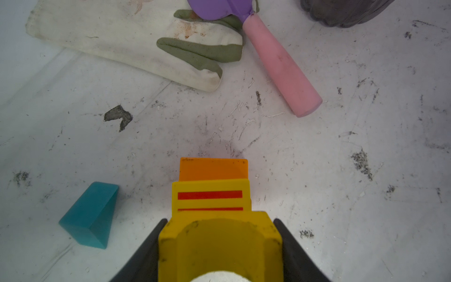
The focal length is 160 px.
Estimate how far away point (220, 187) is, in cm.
11.6
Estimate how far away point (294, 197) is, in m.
0.154
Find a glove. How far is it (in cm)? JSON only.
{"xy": [151, 35], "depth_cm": 17.9}
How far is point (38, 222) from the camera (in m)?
0.165
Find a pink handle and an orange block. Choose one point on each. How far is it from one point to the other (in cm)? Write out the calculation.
Pink handle: at (298, 91), depth ≈ 14.3 cm
Orange block: at (198, 168), depth ≈ 13.3 cm
Gap across the image ≈ 10.9 cm
Depth gap = 14.3 - 13.3 = 1.0 cm
Total distance = √(gap across the image² + depth gap²) = √(10.9² + 1.0²) = 10.9 cm
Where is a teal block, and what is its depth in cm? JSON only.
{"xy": [87, 220], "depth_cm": 13.7}
